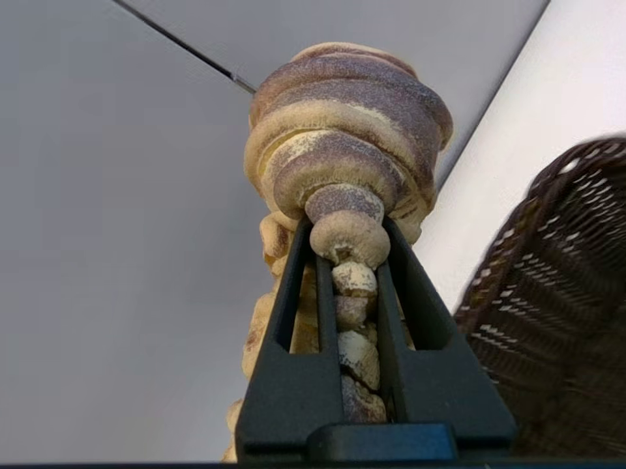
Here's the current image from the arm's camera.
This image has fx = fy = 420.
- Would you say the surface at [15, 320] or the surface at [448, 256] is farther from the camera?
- the surface at [448, 256]
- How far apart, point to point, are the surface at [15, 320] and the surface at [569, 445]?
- 14.1 in
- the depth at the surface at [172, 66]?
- 10.3 in
